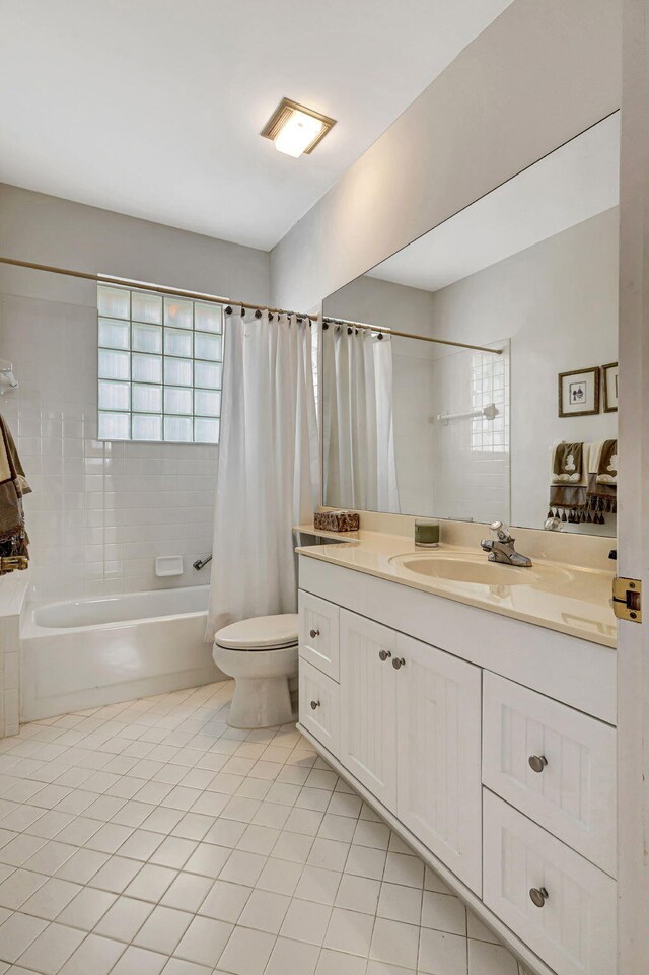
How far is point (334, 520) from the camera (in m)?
2.24
